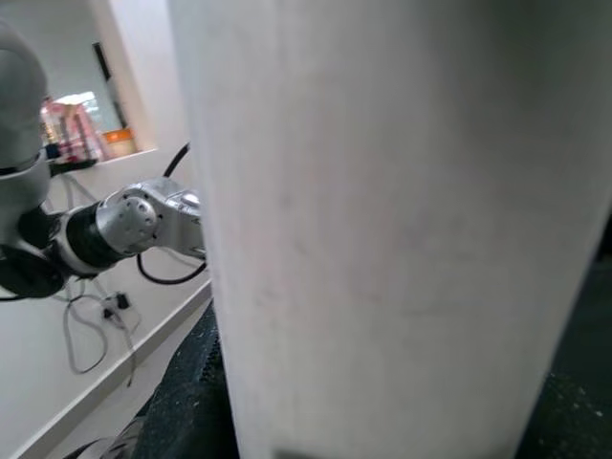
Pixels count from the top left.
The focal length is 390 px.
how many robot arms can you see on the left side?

one

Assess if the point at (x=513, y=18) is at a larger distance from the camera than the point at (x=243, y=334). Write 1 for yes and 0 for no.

0

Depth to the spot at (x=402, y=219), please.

About 2 inches

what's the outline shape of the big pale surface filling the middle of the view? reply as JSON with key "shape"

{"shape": "tapered four-sided panel, narrower at the bottom"}

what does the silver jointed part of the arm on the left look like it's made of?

It looks like it's made of metal.

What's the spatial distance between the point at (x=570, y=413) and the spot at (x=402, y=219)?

About 2 inches

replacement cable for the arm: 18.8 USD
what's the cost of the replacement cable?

18.8 USD

